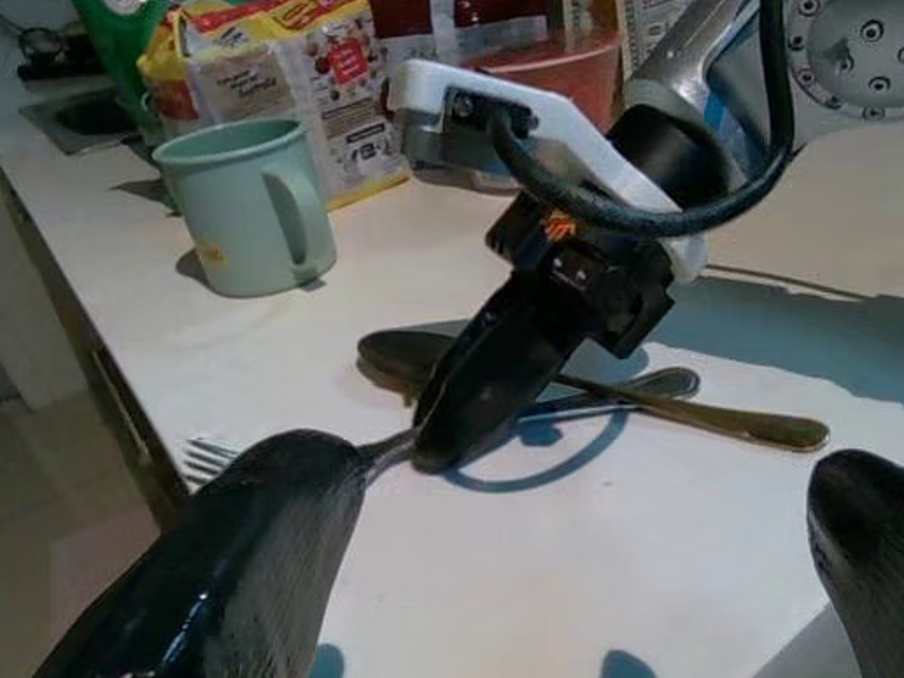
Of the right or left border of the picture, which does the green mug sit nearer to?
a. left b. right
a

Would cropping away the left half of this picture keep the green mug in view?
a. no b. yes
a

